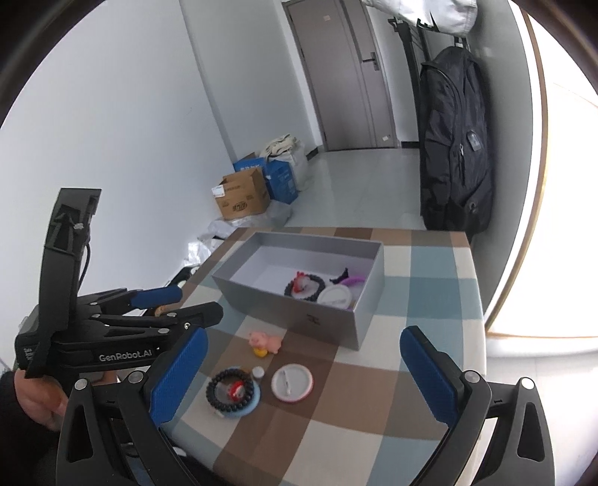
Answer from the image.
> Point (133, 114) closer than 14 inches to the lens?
Nope.
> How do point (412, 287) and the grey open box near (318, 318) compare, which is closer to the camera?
grey open box near (318, 318)
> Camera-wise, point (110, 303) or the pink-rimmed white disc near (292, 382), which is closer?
point (110, 303)
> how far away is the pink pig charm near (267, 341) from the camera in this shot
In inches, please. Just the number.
9.1
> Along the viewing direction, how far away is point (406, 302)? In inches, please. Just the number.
9.5
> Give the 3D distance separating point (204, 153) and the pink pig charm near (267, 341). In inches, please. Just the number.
50.2
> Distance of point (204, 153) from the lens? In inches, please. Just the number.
45.1
